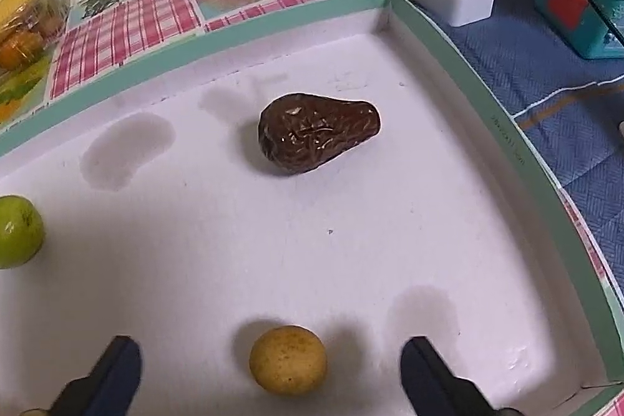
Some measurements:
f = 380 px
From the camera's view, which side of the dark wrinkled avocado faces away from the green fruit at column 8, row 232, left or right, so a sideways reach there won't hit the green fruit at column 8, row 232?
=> right
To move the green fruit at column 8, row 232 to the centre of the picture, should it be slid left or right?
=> right
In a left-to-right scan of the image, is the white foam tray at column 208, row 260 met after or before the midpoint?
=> before
